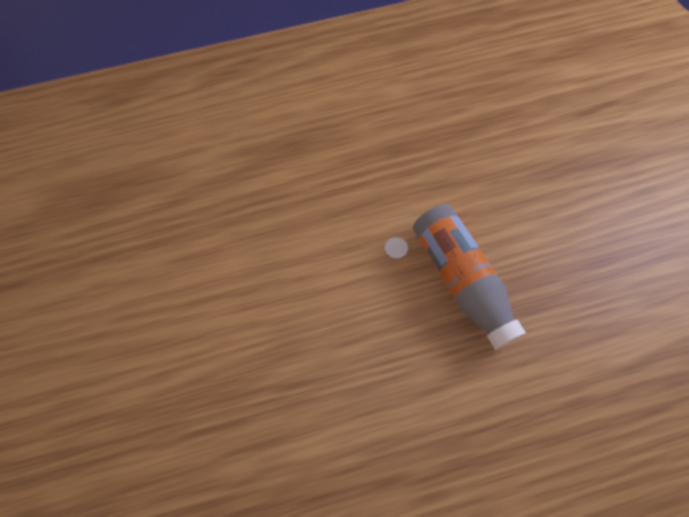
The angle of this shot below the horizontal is 64°.
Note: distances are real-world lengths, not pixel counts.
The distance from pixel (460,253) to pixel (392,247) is 8cm.
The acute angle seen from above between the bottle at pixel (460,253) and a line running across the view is 66°.
